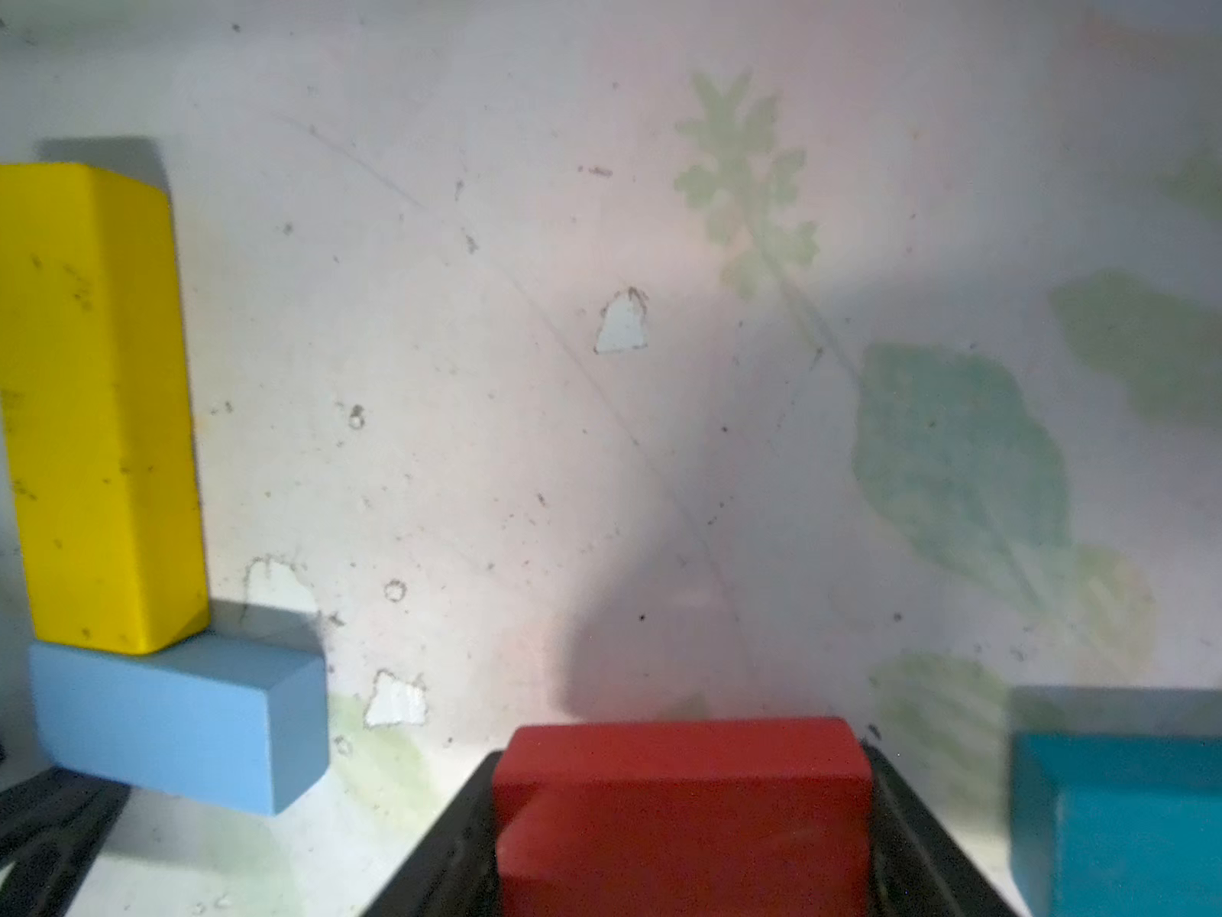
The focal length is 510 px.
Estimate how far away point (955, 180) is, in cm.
8.5
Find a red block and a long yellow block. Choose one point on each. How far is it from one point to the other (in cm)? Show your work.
Red block: pixel (654, 819), depth ≈ 7.9 cm
Long yellow block: pixel (73, 227), depth ≈ 9.5 cm
Offset across the image ≈ 14.1 cm
Depth offset = 9.5 - 7.9 = 1.6 cm
Straight-line distance = sqrt(offset across the image^2 + depth offset^2) = sqrt(14.1^2 + 1.6^2) = 14.2 cm
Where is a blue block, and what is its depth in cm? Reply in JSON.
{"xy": [200, 720], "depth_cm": 10.5}
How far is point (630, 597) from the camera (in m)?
0.104
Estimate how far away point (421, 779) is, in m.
0.118
